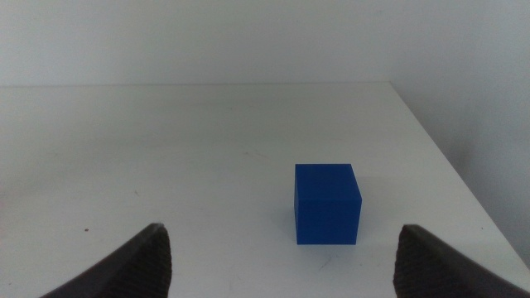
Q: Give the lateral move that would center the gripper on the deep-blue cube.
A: 4.4cm right
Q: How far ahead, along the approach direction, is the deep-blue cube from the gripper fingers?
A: about 16.4cm
